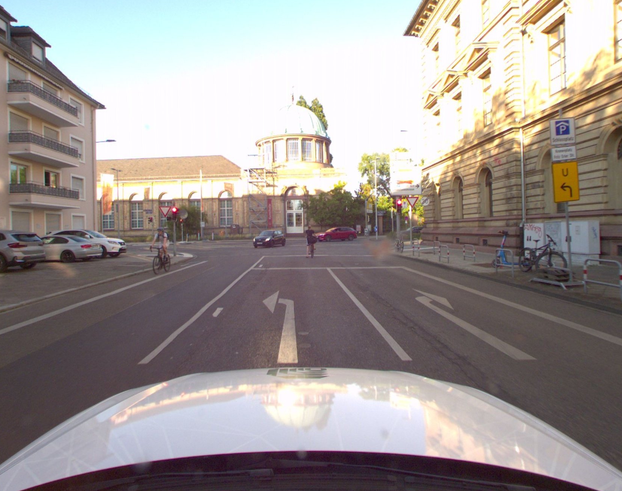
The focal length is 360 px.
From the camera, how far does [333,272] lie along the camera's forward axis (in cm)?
1299

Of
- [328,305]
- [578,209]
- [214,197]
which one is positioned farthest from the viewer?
[214,197]

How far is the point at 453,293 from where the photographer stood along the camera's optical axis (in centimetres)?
864

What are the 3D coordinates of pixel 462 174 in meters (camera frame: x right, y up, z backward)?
(8.65, 4.09, -21.39)

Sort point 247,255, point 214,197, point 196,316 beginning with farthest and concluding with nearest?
point 214,197 → point 247,255 → point 196,316

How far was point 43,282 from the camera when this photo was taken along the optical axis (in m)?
11.4

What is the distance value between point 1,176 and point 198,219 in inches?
1389

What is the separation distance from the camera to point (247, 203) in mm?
56415

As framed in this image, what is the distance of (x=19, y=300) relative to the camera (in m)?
8.37

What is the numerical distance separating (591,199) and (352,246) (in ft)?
63.2

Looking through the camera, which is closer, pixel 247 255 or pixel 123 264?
pixel 123 264

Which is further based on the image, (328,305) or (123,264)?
(123,264)

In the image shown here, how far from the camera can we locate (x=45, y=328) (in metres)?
5.99

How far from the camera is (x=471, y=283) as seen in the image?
1014 centimetres

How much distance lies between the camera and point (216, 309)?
6.99 meters

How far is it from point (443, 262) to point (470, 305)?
26.6 ft

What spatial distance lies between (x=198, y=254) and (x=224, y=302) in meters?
18.9

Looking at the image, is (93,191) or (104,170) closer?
(93,191)

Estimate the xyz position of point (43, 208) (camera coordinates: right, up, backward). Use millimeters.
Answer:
(-16207, 2185, -21133)

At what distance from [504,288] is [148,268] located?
1346cm

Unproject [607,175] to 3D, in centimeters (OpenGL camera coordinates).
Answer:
(959, 227, -1231)

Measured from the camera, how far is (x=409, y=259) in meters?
18.3

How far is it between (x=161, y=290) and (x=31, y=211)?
1648 centimetres
